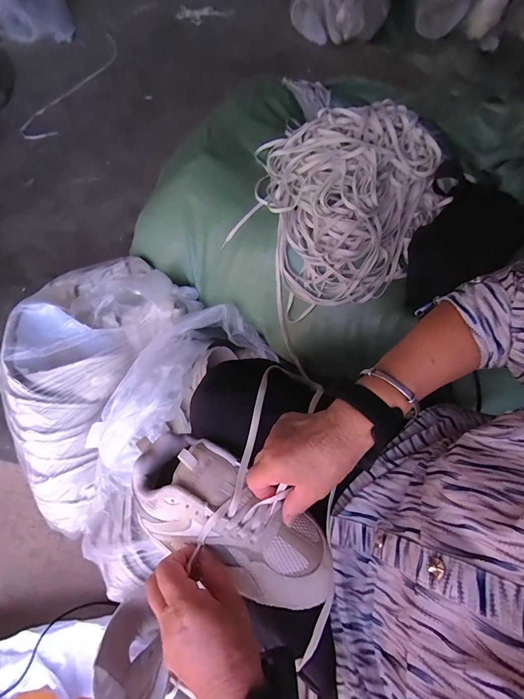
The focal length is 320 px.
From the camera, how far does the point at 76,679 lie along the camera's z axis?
0.579m

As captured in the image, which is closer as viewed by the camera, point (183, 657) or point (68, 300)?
point (183, 657)

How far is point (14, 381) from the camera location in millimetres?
561

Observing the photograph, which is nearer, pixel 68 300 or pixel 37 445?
pixel 37 445

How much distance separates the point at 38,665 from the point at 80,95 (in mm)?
1789

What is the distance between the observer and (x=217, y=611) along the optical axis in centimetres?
26.7

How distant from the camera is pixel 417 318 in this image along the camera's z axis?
1.824 ft

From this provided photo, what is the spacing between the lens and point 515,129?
720 mm

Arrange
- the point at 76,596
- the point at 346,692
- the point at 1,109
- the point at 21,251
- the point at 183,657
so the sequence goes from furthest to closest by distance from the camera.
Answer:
the point at 1,109, the point at 21,251, the point at 76,596, the point at 346,692, the point at 183,657

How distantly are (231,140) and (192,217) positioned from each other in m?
0.223

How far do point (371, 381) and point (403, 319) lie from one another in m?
0.313

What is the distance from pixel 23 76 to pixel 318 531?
214.5 cm

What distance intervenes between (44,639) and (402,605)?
27.62 inches

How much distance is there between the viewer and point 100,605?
0.619m

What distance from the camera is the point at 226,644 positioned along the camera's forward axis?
0.254 meters

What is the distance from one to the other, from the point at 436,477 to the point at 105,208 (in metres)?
1.239

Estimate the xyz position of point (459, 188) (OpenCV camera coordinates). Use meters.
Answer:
(0.360, -0.294, 0.587)

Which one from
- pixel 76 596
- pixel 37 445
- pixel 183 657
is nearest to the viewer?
pixel 183 657

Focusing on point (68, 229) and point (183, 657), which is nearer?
point (183, 657)

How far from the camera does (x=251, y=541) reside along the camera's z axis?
32.1 centimetres

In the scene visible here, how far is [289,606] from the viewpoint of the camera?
0.308 metres

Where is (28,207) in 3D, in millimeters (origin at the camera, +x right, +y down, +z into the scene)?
(-788, -480, 1084)

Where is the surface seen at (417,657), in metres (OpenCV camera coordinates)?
(0.100, 0.197, 0.206)
